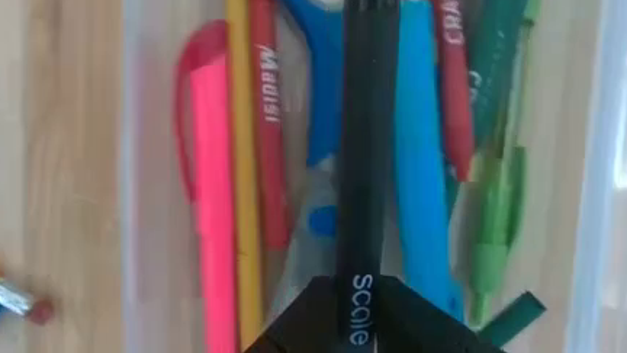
1. If the left and right halves of the photo were swapped, would the pink pen near (205, 60) end up in the right half?
yes
2. Would panning the wrist camera slightly right bring the pink pen near (205, 60) nearer the image centre?
no
